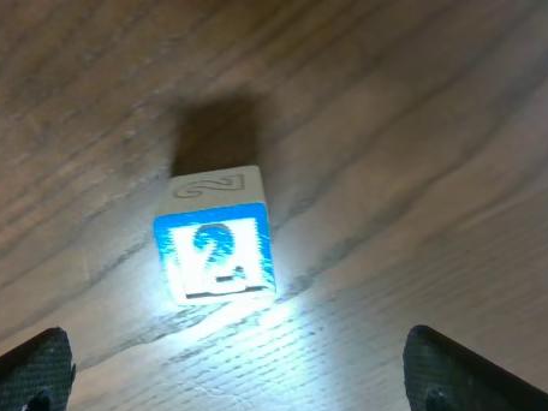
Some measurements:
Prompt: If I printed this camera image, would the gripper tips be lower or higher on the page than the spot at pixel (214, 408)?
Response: higher

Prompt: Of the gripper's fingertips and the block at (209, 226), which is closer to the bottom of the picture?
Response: the gripper's fingertips

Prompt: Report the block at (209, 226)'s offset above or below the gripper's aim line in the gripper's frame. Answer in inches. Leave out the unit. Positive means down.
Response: -1.1

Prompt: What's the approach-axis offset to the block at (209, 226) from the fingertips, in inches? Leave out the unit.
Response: 0.7

